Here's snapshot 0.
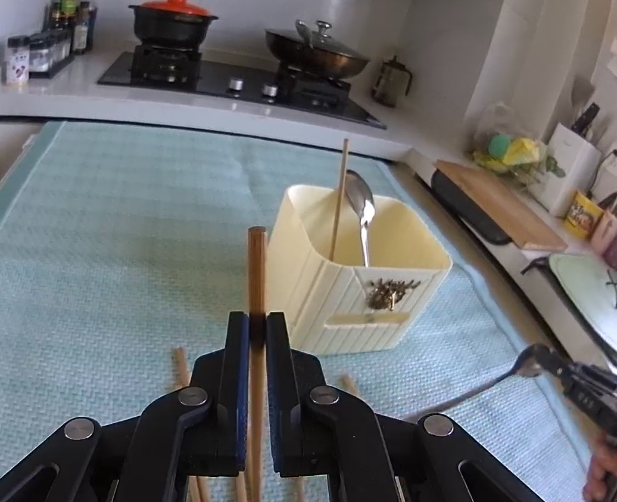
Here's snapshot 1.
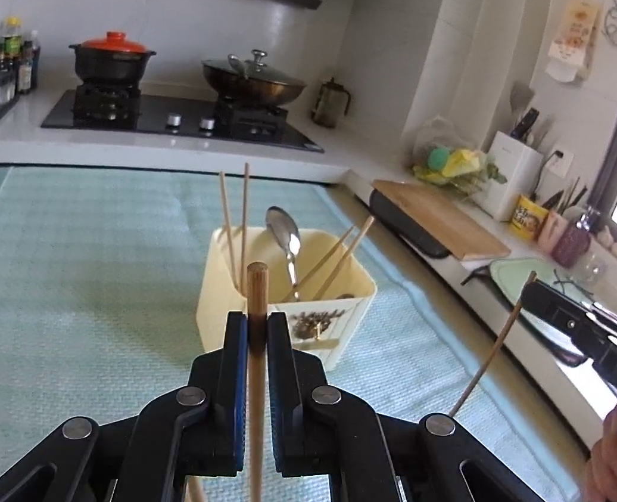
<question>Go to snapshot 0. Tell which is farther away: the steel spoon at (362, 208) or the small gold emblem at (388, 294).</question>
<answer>the steel spoon</answer>
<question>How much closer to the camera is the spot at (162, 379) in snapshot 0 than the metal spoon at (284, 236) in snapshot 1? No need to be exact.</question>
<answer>5 in</answer>
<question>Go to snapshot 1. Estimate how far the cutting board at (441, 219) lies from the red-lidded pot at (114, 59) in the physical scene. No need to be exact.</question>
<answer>approx. 34 in</answer>
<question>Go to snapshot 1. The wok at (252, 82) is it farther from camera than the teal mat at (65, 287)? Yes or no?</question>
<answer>yes</answer>
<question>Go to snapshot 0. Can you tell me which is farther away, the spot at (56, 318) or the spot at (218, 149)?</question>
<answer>the spot at (218, 149)</answer>
